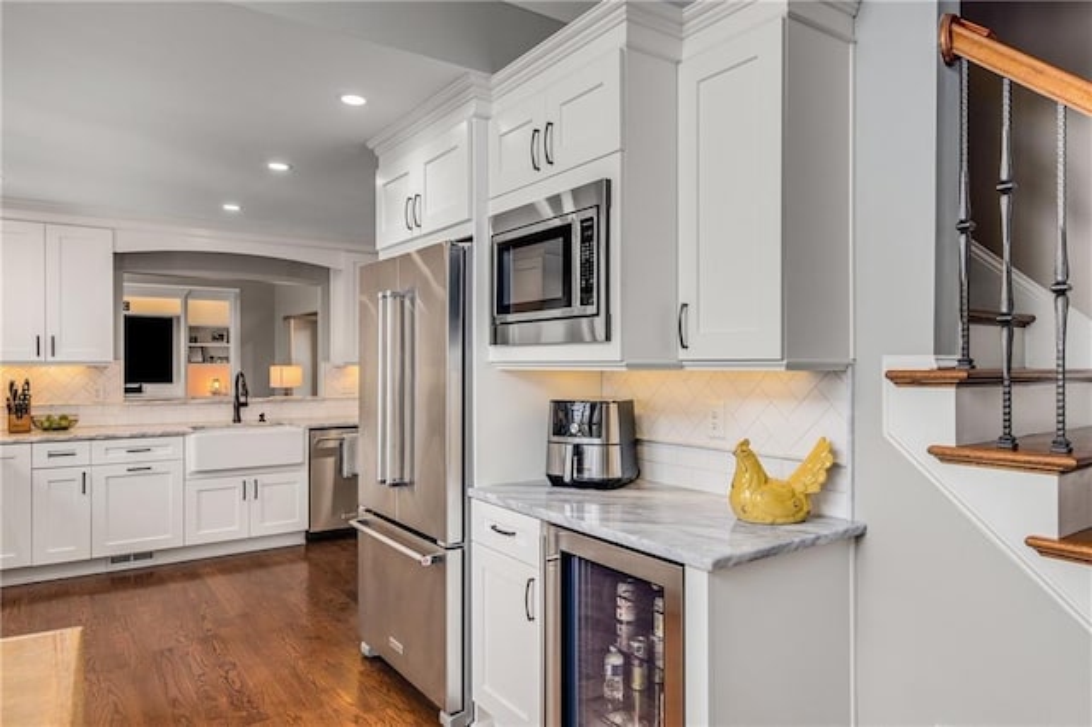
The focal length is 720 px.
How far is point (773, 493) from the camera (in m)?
2.107
